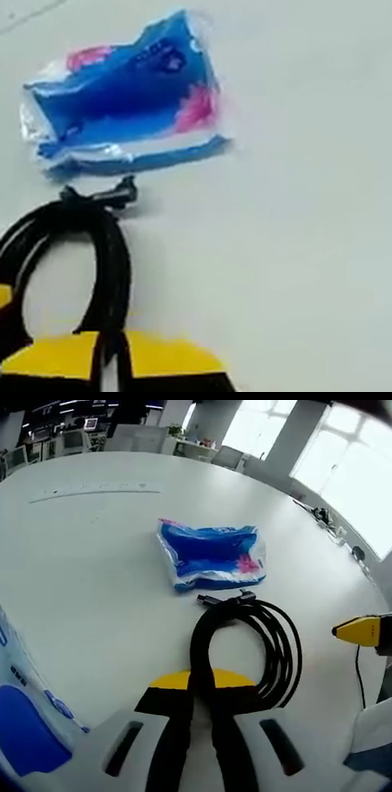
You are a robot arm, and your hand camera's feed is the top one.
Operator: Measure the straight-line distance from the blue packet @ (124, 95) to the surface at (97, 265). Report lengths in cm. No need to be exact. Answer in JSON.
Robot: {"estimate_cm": 10}
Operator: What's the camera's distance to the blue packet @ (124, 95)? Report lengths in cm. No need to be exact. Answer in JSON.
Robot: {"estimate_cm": 24}
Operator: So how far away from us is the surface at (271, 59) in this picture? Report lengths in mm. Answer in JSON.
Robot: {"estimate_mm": 222}
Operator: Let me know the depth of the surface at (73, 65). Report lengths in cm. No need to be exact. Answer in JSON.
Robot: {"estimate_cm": 28}
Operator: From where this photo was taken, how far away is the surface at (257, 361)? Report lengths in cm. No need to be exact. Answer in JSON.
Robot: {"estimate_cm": 15}
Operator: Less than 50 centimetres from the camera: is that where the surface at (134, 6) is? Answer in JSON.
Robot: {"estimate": true}
